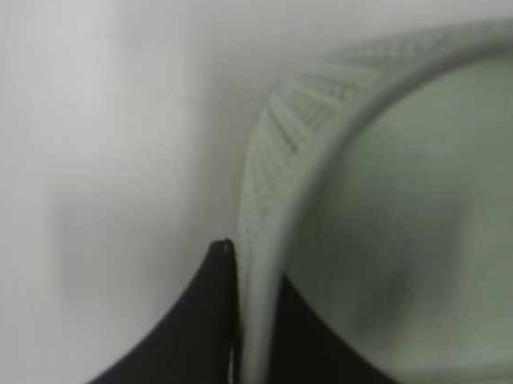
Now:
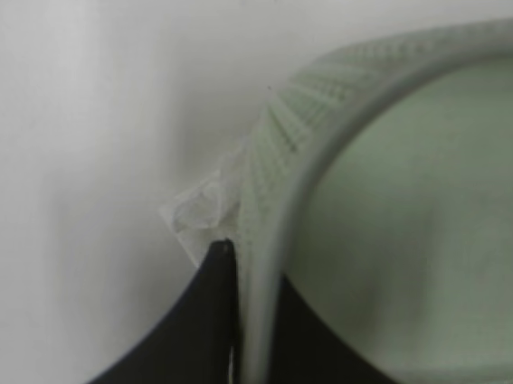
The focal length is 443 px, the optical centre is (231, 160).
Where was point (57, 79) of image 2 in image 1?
[79, 303]
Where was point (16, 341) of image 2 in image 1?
out of view
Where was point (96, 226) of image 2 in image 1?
out of view
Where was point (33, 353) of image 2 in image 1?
out of view
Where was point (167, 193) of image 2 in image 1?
out of view
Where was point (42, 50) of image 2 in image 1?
[67, 276]
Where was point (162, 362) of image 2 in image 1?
on the gripper
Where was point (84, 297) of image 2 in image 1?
out of view
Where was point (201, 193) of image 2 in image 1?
out of view
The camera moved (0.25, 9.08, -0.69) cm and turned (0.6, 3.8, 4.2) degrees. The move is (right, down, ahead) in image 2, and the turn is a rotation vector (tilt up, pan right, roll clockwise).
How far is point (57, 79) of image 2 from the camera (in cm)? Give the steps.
Same point in image 1: (79, 303)
Lens distortion: small
With the camera's turn undone = (79, 303) rotated by (-0.6, -3.8, -4.2) degrees = (56, 324)
Disparity in y = 324 − 79 = 245 px
Pixels from centre = 324 − 160 = 164 px
Depth = (focal length × move down − pixels from centre × move ahead) ÷ disparity = (443 × 9.08 − 164 × (-0.69)) ÷ 245 = (4022.44 − (-113.16)) ÷ 245 = 4135.6 ÷ 245 = 16.9 cm
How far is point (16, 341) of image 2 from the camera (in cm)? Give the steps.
Same point in image 1: out of view, so can't triangulate
Depth ≈ 19.4 cm
